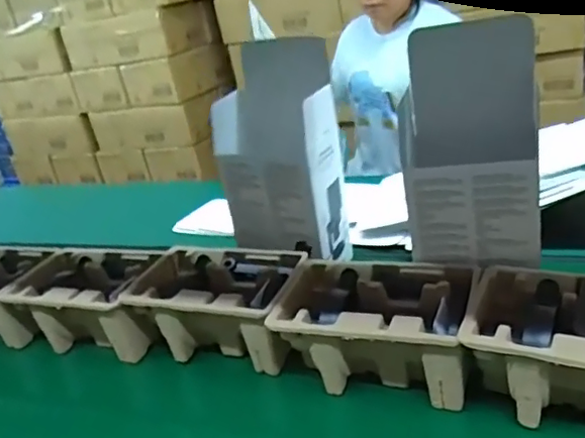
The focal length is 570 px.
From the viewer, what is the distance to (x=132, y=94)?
7.159 feet

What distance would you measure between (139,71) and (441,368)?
72.34 inches

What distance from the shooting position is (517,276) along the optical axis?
627 millimetres

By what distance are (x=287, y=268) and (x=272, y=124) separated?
23.5 cm

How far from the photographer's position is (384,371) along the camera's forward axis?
2.214 ft

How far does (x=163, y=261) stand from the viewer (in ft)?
2.694

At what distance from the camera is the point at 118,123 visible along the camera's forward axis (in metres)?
2.246

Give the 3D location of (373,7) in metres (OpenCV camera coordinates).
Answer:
(0.197, -0.517, 1.384)

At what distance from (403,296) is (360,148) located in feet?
3.238

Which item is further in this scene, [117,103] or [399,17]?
[117,103]

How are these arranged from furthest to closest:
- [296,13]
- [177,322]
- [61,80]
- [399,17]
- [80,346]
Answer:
1. [61,80]
2. [296,13]
3. [399,17]
4. [80,346]
5. [177,322]

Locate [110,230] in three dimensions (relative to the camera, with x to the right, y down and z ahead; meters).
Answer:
(-0.705, 0.045, 2.208)

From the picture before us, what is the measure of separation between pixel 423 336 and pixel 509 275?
0.134 metres

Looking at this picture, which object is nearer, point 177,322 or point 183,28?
point 177,322

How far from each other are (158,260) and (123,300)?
3.50 inches

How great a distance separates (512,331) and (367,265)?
0.208 m

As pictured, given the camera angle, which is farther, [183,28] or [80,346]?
[183,28]

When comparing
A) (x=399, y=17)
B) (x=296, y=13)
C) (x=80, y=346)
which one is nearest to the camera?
(x=80, y=346)

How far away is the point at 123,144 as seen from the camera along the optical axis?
231.6 centimetres

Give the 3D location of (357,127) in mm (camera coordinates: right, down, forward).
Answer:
(180, -254, 1577)

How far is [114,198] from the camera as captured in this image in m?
2.173

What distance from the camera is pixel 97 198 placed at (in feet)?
7.201

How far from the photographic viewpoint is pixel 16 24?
234.5cm
